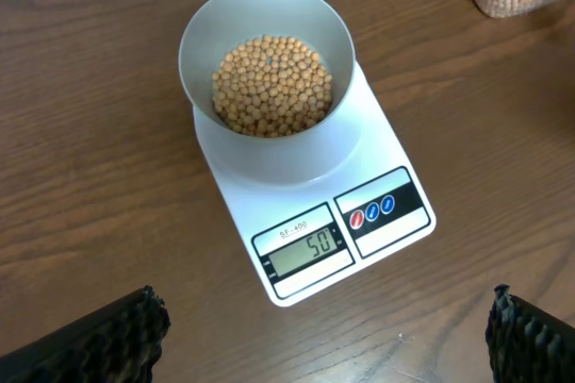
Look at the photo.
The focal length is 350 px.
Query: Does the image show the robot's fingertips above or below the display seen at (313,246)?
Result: Below
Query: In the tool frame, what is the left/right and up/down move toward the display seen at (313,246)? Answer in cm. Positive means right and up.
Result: -1.2, -9.0
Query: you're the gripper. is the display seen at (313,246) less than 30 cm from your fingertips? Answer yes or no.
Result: Yes
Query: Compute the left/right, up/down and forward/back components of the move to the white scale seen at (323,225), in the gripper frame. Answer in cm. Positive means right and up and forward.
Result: -0.5, -7.5, 17.0
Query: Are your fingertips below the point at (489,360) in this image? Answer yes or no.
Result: No
